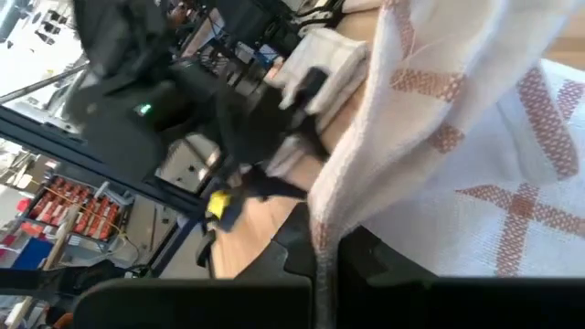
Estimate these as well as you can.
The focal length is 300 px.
**Question:** When you look at this picture and think about how far things are from the camera, which would you say is nearer, point (408, 149) or point (41, 233)?
**Answer:** point (408, 149)

**Question:** Point (428, 47) further away than point (90, 240)? (yes/no)
**Answer:** no

**Question:** Depth ordering question: point (23, 118) in front of point (246, 188) relative to the camera? (yes/no)
**Answer:** no

**Question:** Distance of point (23, 118) relative to point (90, 240) in mm?
**Answer:** 2710 mm

**Question:** For this image, is point (149, 89) less than 500 mm away from the camera? (yes/no)
**Answer:** yes

